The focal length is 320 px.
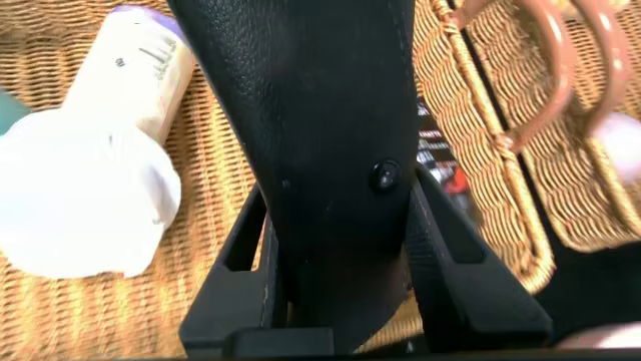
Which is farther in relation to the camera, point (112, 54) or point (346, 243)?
point (112, 54)

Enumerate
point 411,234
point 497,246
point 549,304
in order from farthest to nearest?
point 549,304
point 497,246
point 411,234

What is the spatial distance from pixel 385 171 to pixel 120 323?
0.758ft

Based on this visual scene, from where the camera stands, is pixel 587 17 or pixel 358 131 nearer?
pixel 358 131

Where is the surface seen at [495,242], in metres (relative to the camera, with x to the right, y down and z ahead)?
(0.136, 0.047, 0.242)

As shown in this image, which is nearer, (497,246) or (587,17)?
(587,17)

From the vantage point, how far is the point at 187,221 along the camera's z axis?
25.0 centimetres

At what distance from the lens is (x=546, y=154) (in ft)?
0.916

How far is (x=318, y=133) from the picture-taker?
0.237 feet

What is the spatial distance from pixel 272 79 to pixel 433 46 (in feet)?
0.823

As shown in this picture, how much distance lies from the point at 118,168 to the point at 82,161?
0.020 meters

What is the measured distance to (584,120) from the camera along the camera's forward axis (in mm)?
231

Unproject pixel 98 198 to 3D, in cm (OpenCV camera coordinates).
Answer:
(-12.8, 1.1, 19.1)

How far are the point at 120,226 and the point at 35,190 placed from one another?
0.049m

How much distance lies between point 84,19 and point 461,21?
1.009ft

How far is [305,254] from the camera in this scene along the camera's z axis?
0.090m

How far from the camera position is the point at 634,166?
257mm

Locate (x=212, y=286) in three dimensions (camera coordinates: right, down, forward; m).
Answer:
(-0.024, 0.025, 0.076)

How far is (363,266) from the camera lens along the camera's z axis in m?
0.099

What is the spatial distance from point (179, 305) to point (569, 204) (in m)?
0.320

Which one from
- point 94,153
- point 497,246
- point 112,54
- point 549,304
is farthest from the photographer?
point 549,304

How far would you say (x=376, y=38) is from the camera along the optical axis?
66 millimetres

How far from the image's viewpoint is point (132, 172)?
0.186 metres
